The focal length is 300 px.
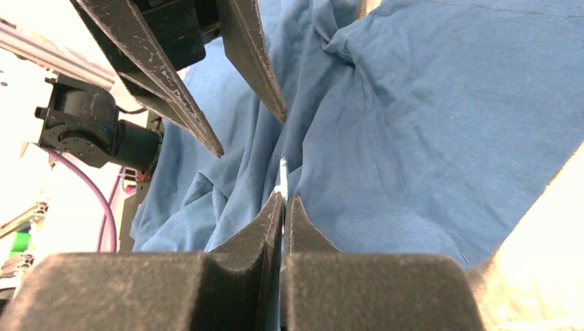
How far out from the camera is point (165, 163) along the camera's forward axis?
401 mm

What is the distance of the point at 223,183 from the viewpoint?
1.029 ft

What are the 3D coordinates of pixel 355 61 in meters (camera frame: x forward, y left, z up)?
(0.261, -0.050, 0.090)

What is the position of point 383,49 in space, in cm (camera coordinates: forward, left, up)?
(25.0, -7.2, 9.6)

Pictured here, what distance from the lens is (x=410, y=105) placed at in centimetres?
23.6

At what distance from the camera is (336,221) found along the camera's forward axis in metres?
0.229

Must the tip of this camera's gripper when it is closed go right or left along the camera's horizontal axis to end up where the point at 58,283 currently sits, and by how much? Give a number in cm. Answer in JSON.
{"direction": "left", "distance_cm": 1.9}

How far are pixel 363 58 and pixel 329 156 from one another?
8.7cm

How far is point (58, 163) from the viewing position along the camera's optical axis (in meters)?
0.758

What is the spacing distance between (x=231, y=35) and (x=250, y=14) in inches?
0.91

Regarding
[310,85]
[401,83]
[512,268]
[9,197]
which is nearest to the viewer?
[512,268]

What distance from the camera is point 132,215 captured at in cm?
44.3

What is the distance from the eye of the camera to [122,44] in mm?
146

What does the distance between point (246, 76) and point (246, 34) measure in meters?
0.037

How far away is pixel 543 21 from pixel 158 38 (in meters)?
0.255

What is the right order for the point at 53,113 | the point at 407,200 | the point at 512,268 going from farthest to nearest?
the point at 53,113 → the point at 407,200 → the point at 512,268

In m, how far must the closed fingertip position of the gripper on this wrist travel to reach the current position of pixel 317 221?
0.091

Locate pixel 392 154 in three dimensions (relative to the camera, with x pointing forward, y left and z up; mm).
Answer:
(234, -75, 8)

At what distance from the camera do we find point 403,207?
217 mm

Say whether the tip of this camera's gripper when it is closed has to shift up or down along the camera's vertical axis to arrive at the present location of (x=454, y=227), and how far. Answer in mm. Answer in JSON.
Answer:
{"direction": "down", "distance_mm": 23}

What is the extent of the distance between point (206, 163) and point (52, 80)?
7.63 inches

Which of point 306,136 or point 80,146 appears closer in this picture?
point 306,136

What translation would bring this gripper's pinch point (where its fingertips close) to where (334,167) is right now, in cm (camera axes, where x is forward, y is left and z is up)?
(10.2, -3.7, 1.5)

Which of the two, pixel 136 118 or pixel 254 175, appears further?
pixel 136 118

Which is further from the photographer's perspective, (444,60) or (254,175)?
(254,175)

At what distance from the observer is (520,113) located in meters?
0.192

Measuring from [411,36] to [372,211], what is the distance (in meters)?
0.149
